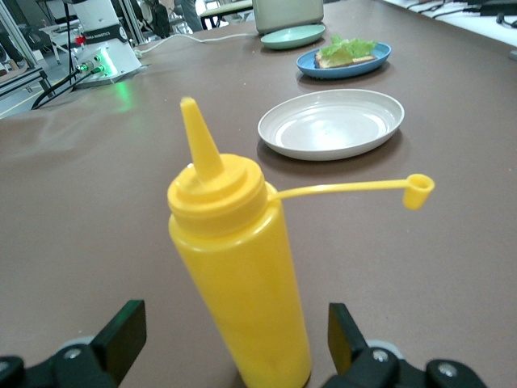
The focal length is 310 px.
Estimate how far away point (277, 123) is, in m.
0.48
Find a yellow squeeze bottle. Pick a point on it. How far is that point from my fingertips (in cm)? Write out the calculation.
Where the fingertips would meet: at (239, 309), depth ≈ 16.4 cm
Yellow squeeze bottle: at (227, 224), depth ≈ 10.9 cm
Forward = object depth - fingertip depth = 10.9 - 16.4 = -5.5 cm
Right of the fingertips ≈ -0.1 cm
Down from the fingertips ≈ -5.0 cm
Straight-line distance = sqrt(forward^2 + right^2 + down^2) = sqrt((-5.5)^2 + (-0.1)^2 + (-5.0)^2) = 7.4 cm
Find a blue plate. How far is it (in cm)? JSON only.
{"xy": [305, 64], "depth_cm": 70.1}
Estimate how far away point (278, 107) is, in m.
0.50
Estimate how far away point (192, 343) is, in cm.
22.9
